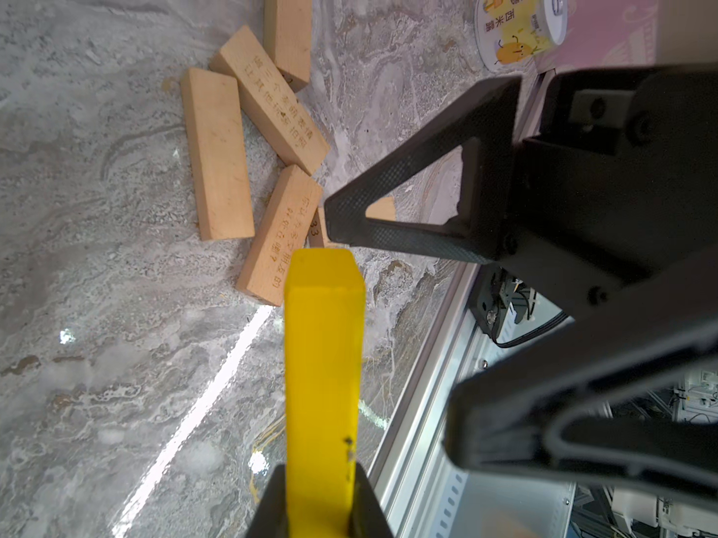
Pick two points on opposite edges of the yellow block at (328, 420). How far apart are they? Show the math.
Physical size ≈ 1.4 cm
Endpoints: (286, 419), (357, 421)
Apparent size = √((357 − 286)² + (421 − 419)²) = 71 px
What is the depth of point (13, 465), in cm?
12.9
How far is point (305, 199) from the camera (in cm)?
19.7
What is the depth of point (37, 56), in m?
0.130
